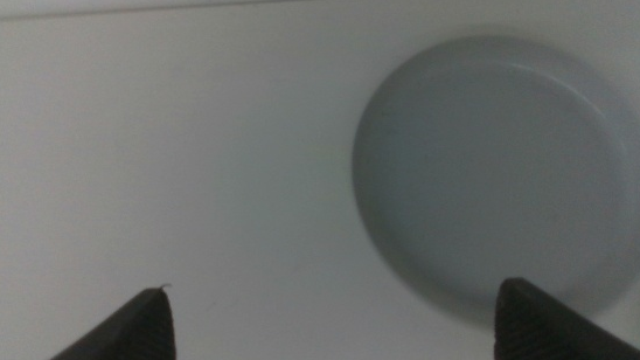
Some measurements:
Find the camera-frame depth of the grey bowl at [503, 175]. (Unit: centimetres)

The depth is 34.1 centimetres.

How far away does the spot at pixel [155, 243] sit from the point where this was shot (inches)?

I'd say 12.8 inches.

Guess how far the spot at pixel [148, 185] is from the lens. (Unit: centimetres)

About 34.0 centimetres from the camera.

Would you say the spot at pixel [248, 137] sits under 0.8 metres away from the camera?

yes

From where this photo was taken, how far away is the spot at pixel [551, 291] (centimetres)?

Around 31.4 centimetres.

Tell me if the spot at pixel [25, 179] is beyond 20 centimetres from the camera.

yes

